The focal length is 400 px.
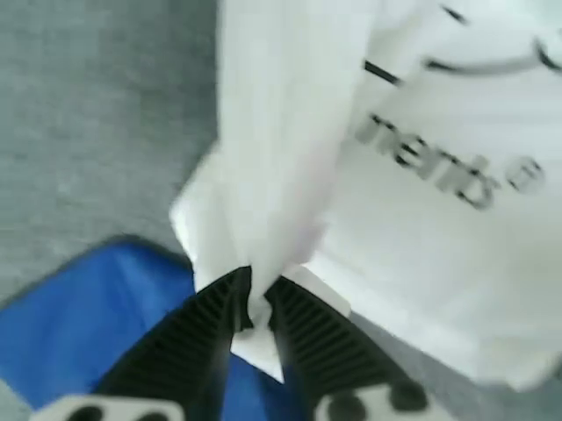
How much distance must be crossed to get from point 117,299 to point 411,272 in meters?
0.14

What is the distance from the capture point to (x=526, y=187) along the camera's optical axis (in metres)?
0.14

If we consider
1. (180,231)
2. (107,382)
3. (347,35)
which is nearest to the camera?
(107,382)

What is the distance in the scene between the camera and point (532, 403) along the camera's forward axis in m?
0.18

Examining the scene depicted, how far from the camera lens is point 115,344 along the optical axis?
19.9 cm

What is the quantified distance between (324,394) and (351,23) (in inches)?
4.72

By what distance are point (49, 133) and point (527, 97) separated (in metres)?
0.20

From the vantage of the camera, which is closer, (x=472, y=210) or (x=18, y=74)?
(x=472, y=210)

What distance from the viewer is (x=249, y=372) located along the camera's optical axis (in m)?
0.20

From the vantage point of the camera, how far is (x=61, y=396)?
20.9 centimetres

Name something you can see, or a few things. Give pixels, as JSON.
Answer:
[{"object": "white shirt", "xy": [290, 175]}]

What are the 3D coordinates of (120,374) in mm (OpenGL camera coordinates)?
(-33, -34, -84)

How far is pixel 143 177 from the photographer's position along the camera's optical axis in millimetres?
181

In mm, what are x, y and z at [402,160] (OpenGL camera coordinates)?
(46, 19, -150)

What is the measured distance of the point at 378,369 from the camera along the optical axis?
0.09m

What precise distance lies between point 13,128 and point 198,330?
0.15 metres

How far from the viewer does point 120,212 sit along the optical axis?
188 millimetres

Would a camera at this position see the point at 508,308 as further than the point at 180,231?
No
